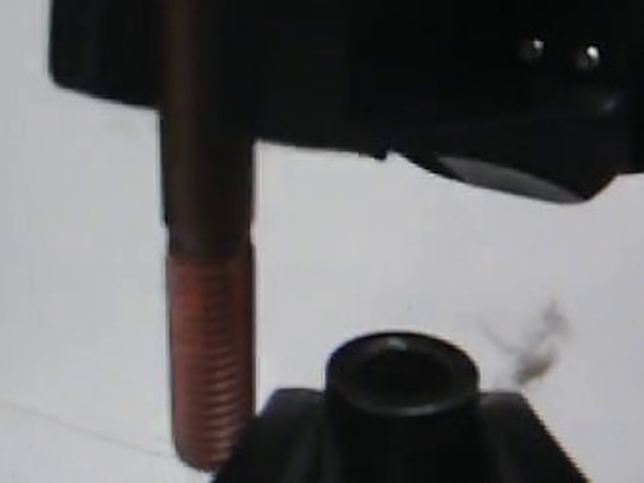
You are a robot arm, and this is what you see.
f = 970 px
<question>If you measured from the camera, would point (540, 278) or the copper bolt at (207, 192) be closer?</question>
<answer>The copper bolt at (207, 192)</answer>
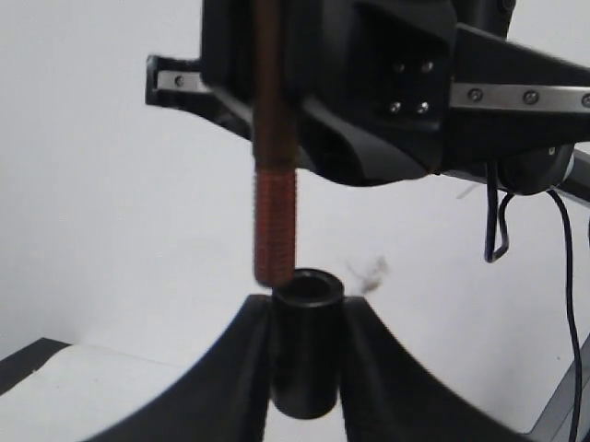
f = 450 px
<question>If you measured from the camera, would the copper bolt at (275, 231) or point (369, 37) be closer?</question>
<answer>The copper bolt at (275, 231)</answer>
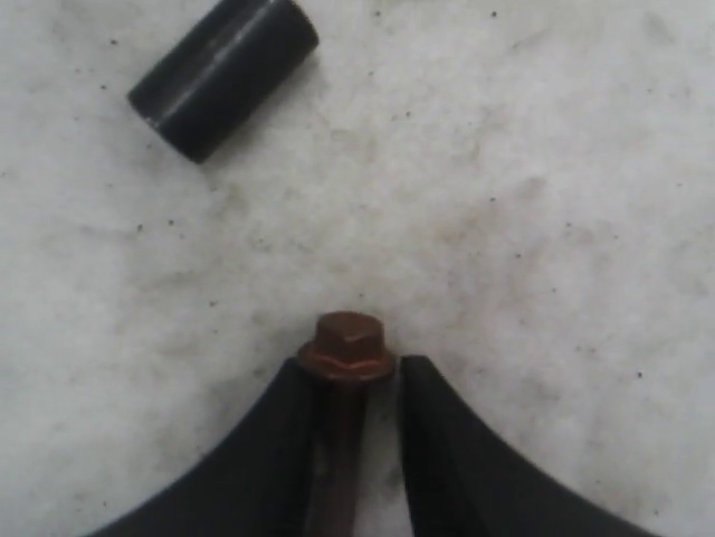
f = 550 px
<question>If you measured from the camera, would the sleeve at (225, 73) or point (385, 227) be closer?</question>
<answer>The sleeve at (225, 73)</answer>
